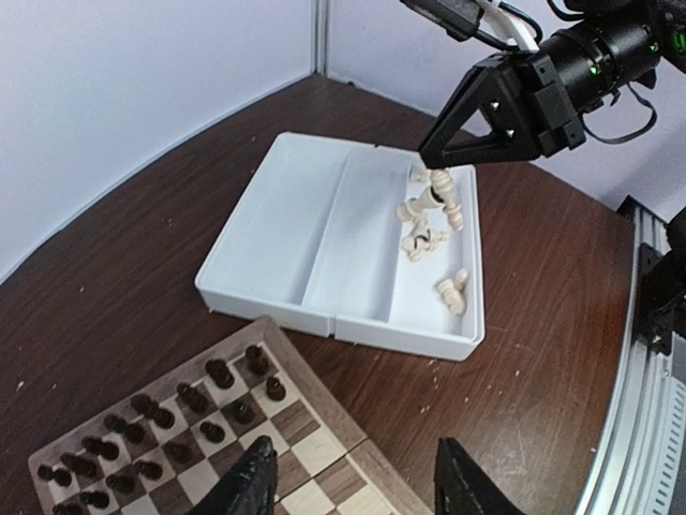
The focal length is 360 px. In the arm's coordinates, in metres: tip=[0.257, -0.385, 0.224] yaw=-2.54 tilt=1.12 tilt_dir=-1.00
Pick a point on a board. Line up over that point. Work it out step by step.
Board: at (332, 469)
Where the gripper would land: (342, 497)
Gap right in the picture ≈ -0.007 m
Gap up in the picture ≈ 0.022 m
Picture right, in the arm's axes = (cos(yaw), sin(yaw)) = (cos(-2.54), sin(-2.54)) = (-0.824, -0.566)
Picture up, in the arm's axes = (-sin(yaw), cos(yaw)) = (0.566, -0.824)
Move = gap right * picture right + gap up * picture up = -0.007 * (-0.824, -0.566) + 0.022 * (0.566, -0.824) = (0.018, -0.014) m
Target = tip + move = (0.257, -0.385) + (0.018, -0.014) = (0.275, -0.399) m
Distance to move = sqrt(0.018^2 + (-0.014)^2) = 0.023 m
Lined up already (within 0.02 m)? 0.023 >= 0.02, so no
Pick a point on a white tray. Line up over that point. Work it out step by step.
White tray: at (306, 254)
Where the gripper would land: (342, 497)
Gap right in the picture ≈ -0.045 m
Gap up in the picture ≈ 0.248 m
Picture right, in the arm's axes = (cos(yaw), sin(yaw)) = (cos(-2.54), sin(-2.54)) = (-0.824, -0.566)
Picture up, in the arm's axes = (-sin(yaw), cos(yaw)) = (0.566, -0.824)
Move = gap right * picture right + gap up * picture up = -0.045 * (-0.824, -0.566) + 0.248 * (0.566, -0.824) = (0.177, -0.179) m
Target = tip + move = (0.257, -0.385) + (0.177, -0.179) = (0.434, -0.564) m
Distance to move = sqrt(0.177^2 + (-0.179)^2) = 0.252 m
Lined up already (within 0.02 m)? 0.252 >= 0.02, so no
